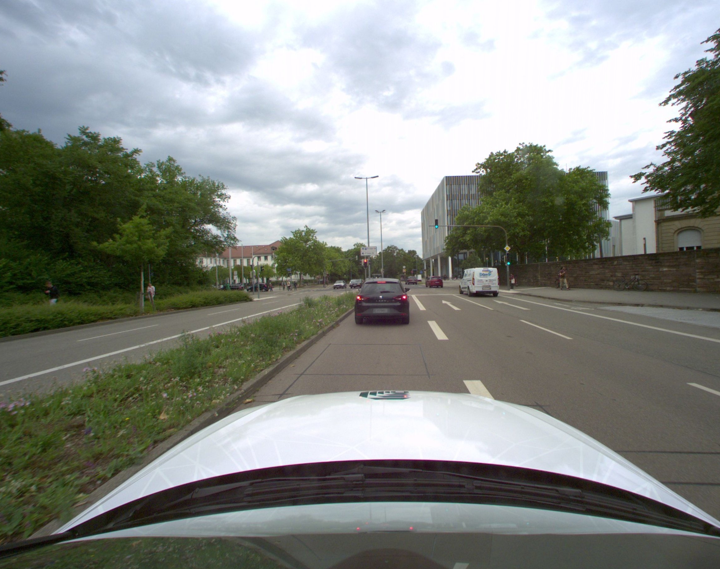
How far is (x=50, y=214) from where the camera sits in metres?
18.9

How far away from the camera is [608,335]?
7.09 meters

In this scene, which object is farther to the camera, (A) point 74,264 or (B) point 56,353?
(A) point 74,264

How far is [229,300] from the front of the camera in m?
23.3

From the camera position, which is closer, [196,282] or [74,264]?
[74,264]

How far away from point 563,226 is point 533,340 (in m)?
31.4

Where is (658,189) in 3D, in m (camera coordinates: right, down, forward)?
(14.32, -4.47, 13.33)

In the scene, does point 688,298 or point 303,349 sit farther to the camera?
point 688,298

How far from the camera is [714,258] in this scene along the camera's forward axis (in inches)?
536

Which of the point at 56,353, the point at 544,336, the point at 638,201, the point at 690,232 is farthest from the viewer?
the point at 638,201

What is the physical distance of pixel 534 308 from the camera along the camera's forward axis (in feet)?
42.1

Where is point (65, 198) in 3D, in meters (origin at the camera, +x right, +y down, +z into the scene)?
(-17.28, -5.03, 18.92)

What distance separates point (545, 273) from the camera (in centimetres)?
2671

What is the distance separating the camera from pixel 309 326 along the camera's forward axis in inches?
312

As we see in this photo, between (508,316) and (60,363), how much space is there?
40.0ft

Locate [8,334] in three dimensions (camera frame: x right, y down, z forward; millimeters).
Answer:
(-11440, 1582, 10719)

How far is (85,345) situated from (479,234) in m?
31.7

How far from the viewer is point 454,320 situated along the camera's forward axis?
9913 millimetres

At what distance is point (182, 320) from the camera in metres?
14.0

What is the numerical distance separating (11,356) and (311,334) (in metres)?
7.36

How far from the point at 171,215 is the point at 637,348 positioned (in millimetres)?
29148

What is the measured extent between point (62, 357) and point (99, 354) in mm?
728

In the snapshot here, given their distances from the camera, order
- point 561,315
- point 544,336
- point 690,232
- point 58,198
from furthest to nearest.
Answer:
point 690,232
point 58,198
point 561,315
point 544,336
